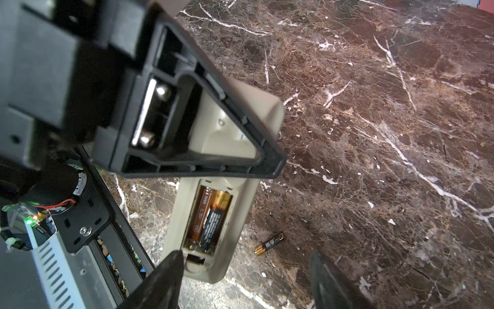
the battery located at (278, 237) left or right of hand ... Right
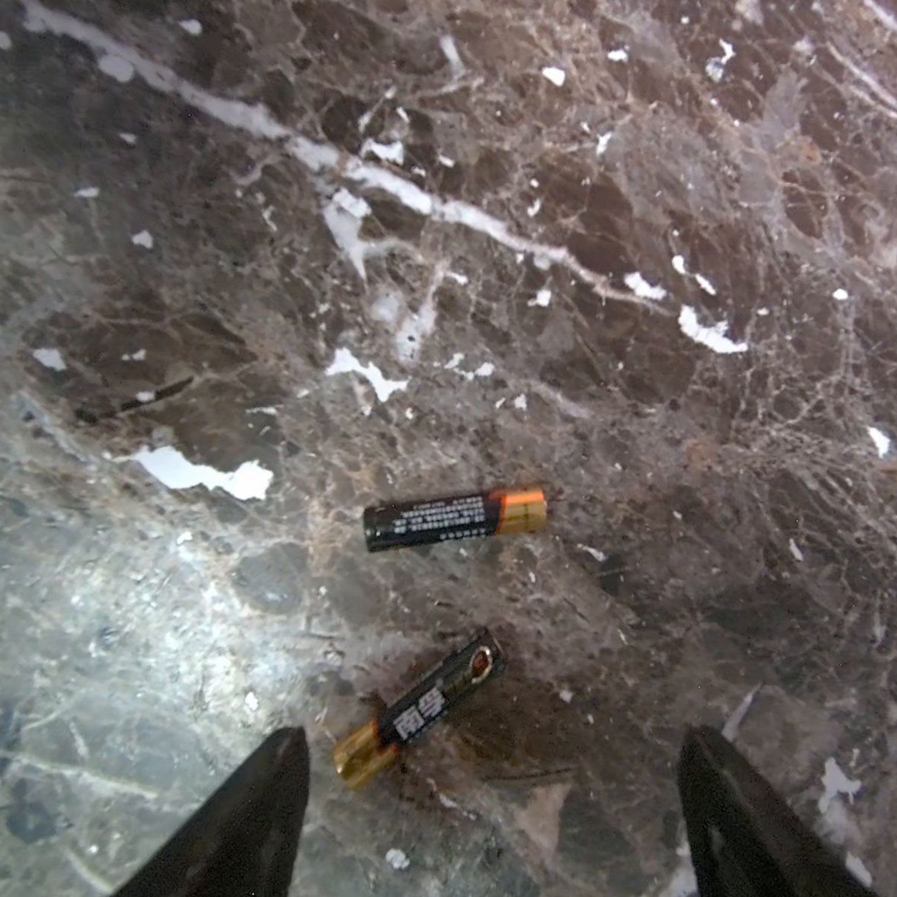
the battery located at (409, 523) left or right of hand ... Left
